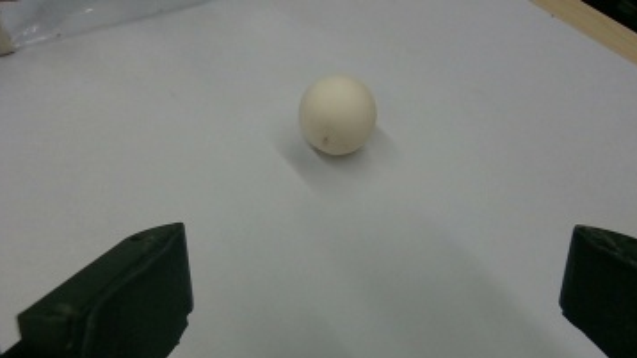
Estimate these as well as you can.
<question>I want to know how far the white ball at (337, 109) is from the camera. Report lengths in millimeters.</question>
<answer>182</answer>
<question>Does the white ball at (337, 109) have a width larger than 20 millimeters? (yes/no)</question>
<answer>yes</answer>
